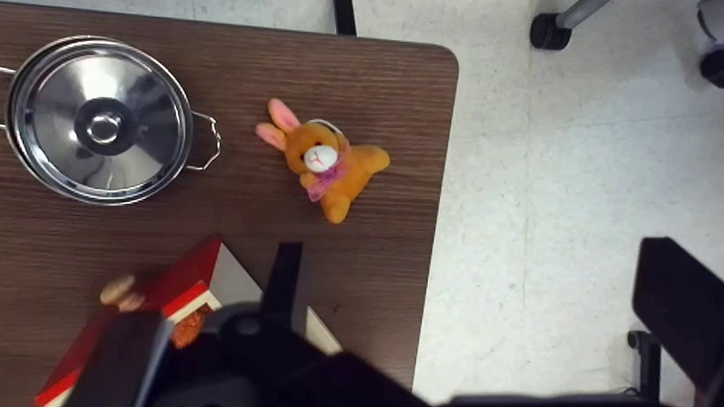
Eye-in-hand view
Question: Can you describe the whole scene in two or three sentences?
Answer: A camera looks down at a dark brown table holding a shiny lidded pot, an orange plush rabbit with a bow, and a red and cream box-like object. Dark, blurry gripper parts cover some of the lower part of the view. Beyond the table is a pale floor with some black wheels or furniture feet.

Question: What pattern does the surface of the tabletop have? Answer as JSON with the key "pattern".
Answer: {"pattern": "wood grain"}

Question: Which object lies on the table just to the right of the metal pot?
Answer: An orange stuffed bunny

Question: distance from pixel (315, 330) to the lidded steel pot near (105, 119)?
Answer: approx 7.6 inches

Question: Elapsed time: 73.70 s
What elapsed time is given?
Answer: The elapsed time is 73.70 s.

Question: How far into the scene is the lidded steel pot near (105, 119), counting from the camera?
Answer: 14.0 inches from the camera.

